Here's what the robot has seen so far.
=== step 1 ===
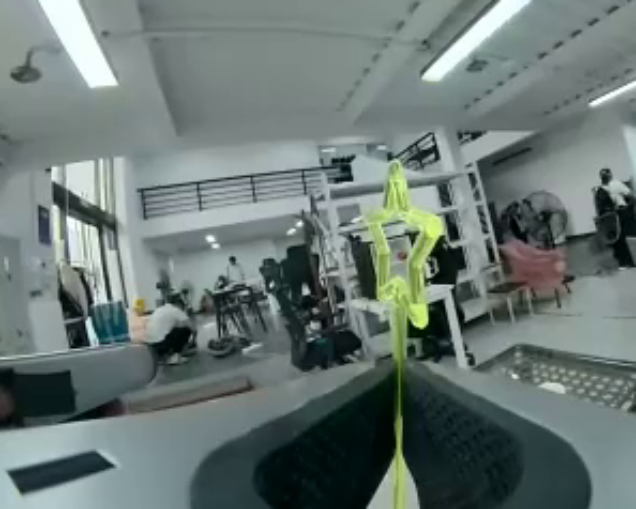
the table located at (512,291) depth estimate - 9.2 ft
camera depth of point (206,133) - 10.9 ft
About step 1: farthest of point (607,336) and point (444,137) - Point (444,137)
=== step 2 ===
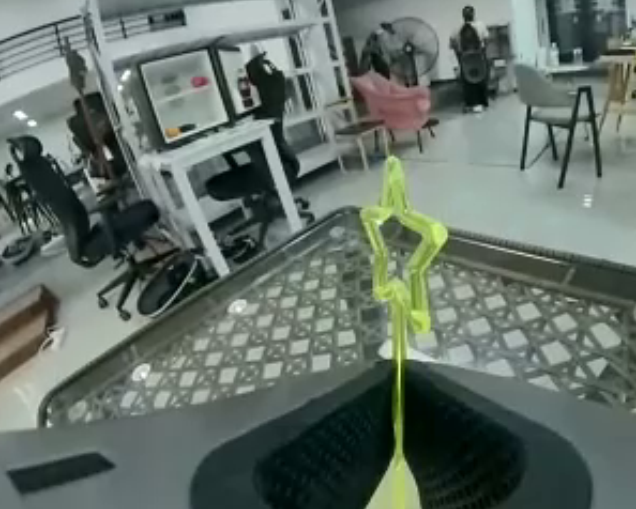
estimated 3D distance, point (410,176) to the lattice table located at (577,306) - 7.3 ft
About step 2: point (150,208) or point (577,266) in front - Point (577,266)
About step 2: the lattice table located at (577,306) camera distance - 0.9 ft
